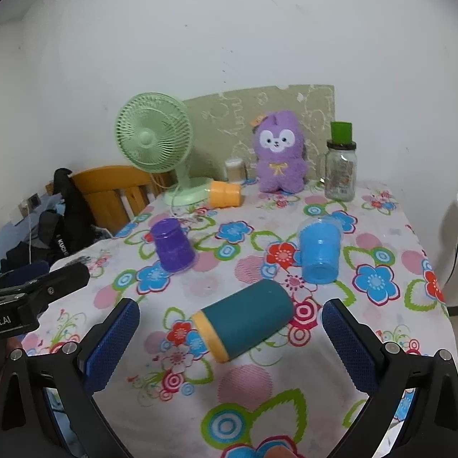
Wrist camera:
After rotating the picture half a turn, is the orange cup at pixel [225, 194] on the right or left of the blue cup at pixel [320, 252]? right
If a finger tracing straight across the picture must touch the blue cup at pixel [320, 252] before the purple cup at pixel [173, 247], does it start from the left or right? right
